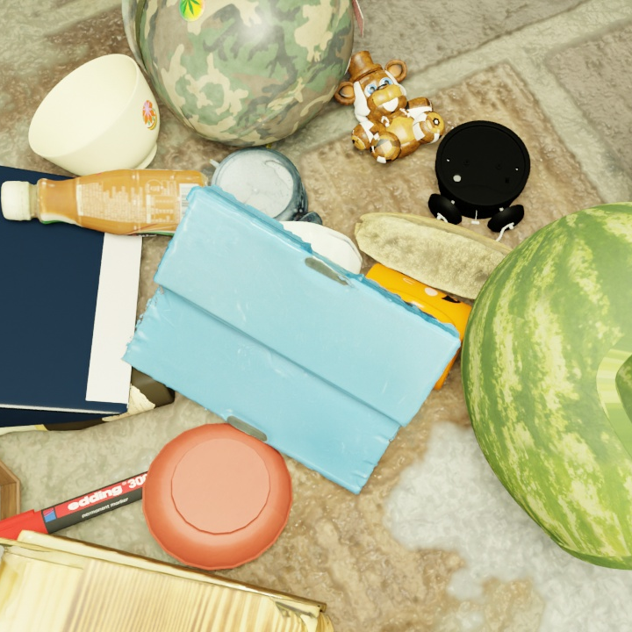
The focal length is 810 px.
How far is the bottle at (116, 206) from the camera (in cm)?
70.2
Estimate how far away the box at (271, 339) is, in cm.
63.5
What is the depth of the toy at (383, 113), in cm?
77.3
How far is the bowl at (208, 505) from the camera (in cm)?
65.5
